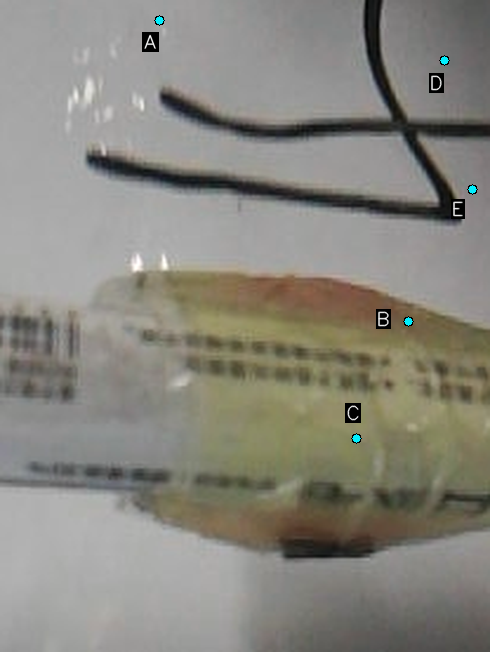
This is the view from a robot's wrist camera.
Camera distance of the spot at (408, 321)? 10.0 cm
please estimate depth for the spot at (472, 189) 18.9 cm
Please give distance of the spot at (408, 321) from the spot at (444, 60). 11.8 cm
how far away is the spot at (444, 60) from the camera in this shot 20.6 cm
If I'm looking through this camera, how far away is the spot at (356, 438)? 8.9 cm
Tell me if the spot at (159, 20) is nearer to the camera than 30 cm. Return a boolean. true
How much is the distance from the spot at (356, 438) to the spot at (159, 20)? 12.2 cm
